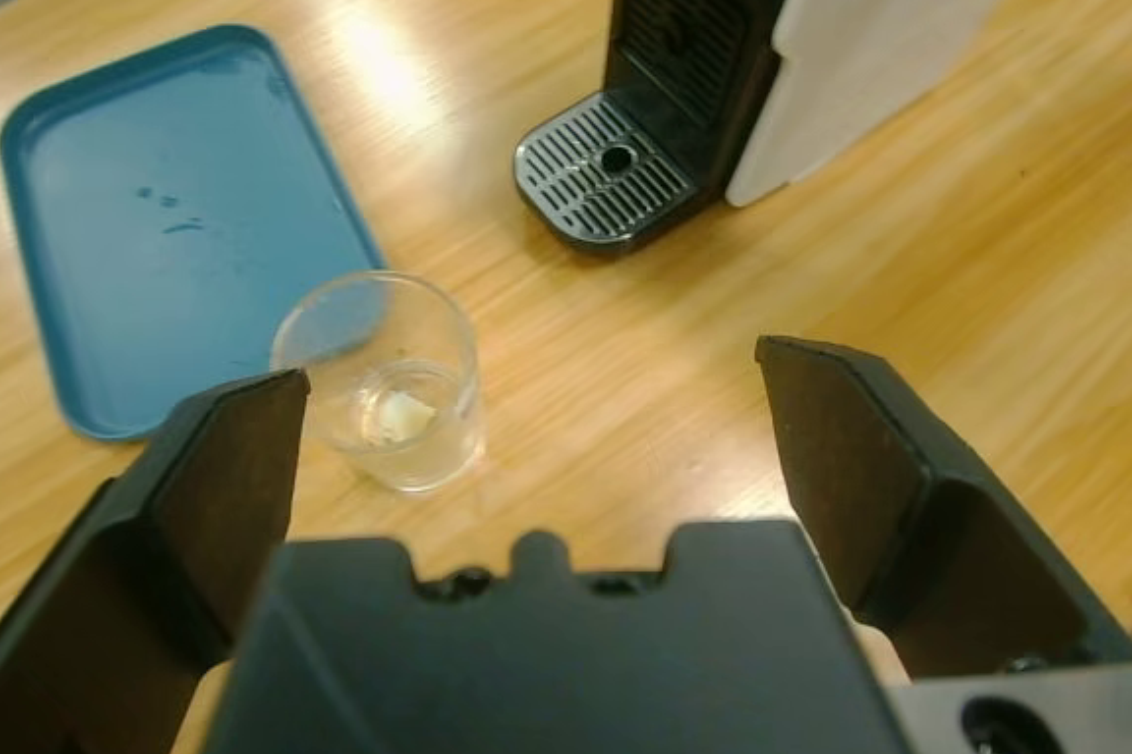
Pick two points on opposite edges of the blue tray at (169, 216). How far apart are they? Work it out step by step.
Physical size ≈ 17.2 cm
Opposite edges: (31, 294), (324, 148)
Size in pixels = √((324 - 31)² + (294 - 148)²) = 327 px
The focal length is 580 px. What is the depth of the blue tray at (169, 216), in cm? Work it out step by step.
Depth = focal length · physical size / size in pixels = 580 · 17.2 / 327 = 30.5 cm
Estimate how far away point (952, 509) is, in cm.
7.3
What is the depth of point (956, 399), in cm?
29.2
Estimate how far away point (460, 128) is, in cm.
34.5
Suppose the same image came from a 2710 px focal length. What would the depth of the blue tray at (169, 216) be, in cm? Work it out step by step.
Depth = focal length · physical size / size in pixels = 2710 · 17.2 / 327 = 142.5 cm
